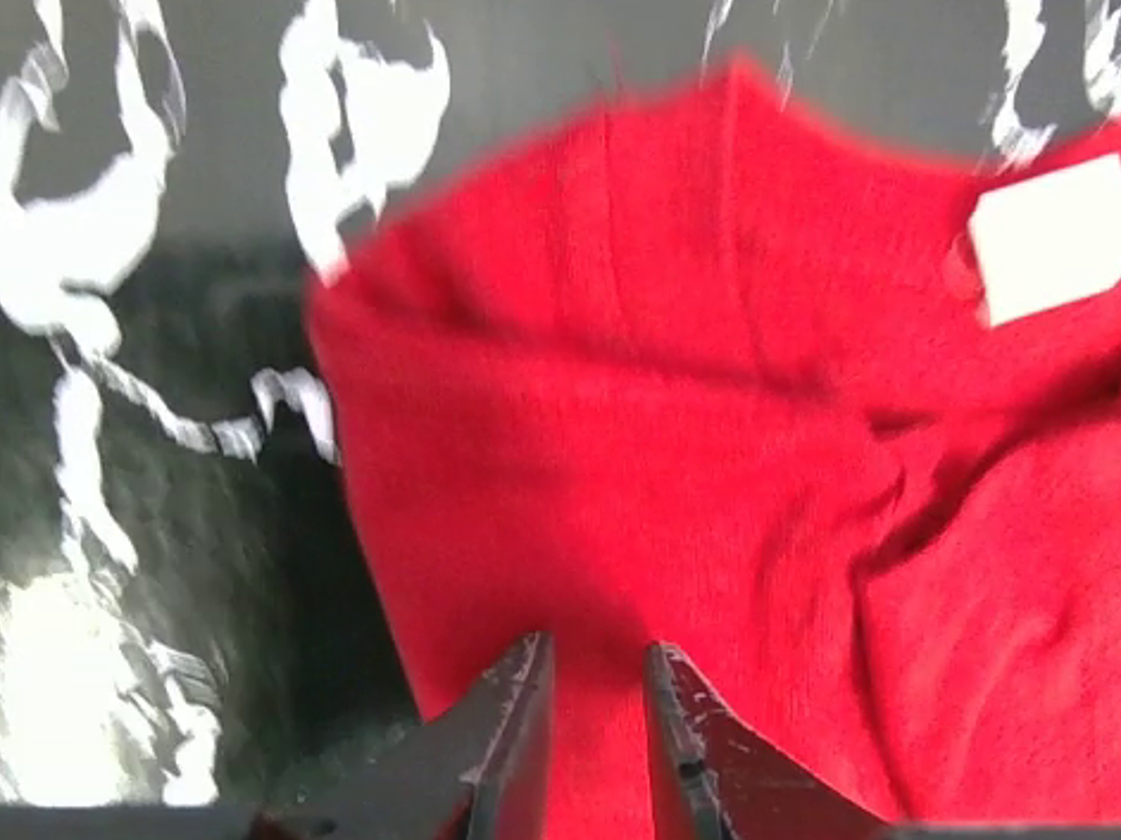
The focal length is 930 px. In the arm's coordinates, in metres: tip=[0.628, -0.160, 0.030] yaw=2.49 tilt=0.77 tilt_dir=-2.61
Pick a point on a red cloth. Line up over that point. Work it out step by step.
Red cloth: at (669, 381)
Spot straight below the gripper: (581, 652)
Offset right in the picture ≈ 0.015 m
Offset up in the picture ≈ 0.044 m
Picture right, in the arm's axes = (cos(yaw), sin(yaw)) = (cos(2.49), sin(2.49)) = (-0.795, 0.606)
Picture up, in the arm's axes = (-sin(yaw), cos(yaw)) = (-0.606, -0.795)
Move = offset right · picture right + offset up · picture up = 0.015 · (-0.795, 0.606) + 0.044 · (-0.606, -0.795) = (-0.039, -0.026) m
Goal = tip + move = (0.628, -0.160) + (-0.039, -0.026) = (0.589, -0.186) m
Length of the move = √((-0.039)² + (-0.026)²) = 0.047 m
Lined up already (within 0.02 m)? 0.047 ≥ 0.02, so no
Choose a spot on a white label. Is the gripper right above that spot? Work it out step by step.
White label: at (1050, 236)
Spot straight below the gripper: (581, 652)
Offset right in the picture ≈ 0.087 m
Offset up in the picture ≈ 0.072 m
Picture right, in the arm's axes = (cos(yaw), sin(yaw)) = (cos(2.49), sin(2.49)) = (-0.795, 0.606)
Picture up, in the arm's axes = (-sin(yaw), cos(yaw)) = (-0.606, -0.795)
Move = offset right · picture right + offset up · picture up = 0.087 · (-0.795, 0.606) + 0.072 · (-0.606, -0.795) = (-0.113, -0.005) m
Goal = tip + move = (0.628, -0.160) + (-0.113, -0.005) = (0.515, -0.165) m
Length of the move = √((-0.113)² + (-0.005)²) = 0.113 m
Lined up (within 0.02 m)? 0.113 ≥ 0.02, so no
